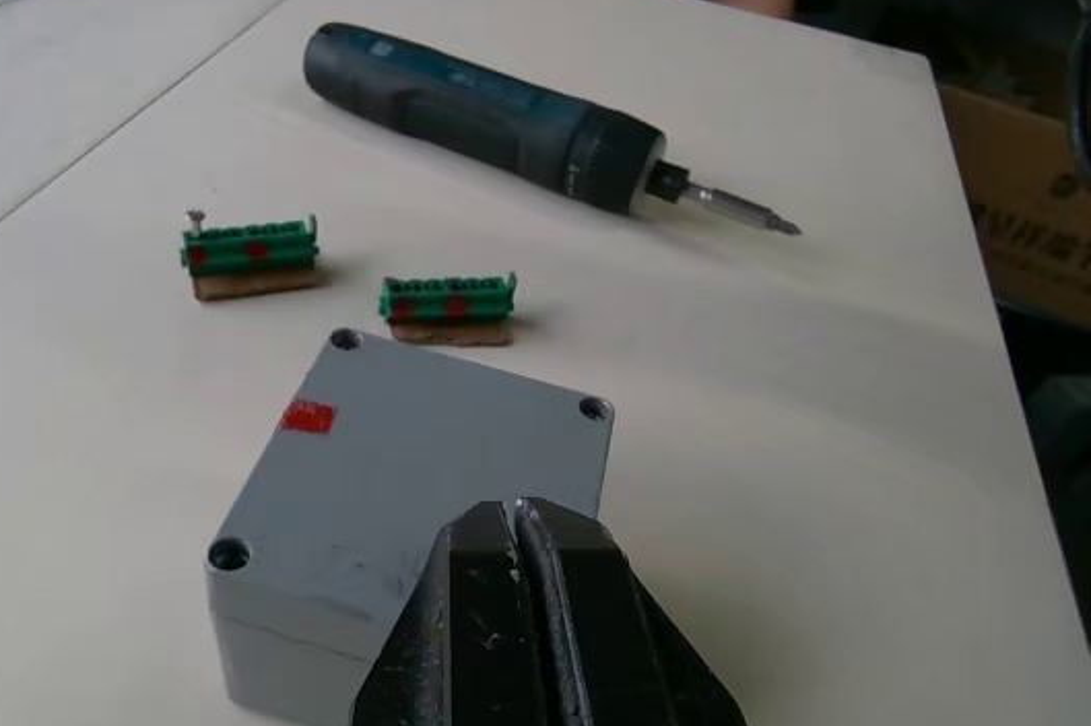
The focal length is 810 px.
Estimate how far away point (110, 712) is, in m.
0.177
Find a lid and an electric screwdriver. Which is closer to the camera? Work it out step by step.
Lid: at (432, 458), depth ≈ 17.5 cm
Electric screwdriver: at (493, 108), depth ≈ 34.4 cm
Compare the depths: 17.5 < 34.4
Closer: lid
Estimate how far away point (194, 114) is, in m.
0.355
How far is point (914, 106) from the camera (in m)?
0.482
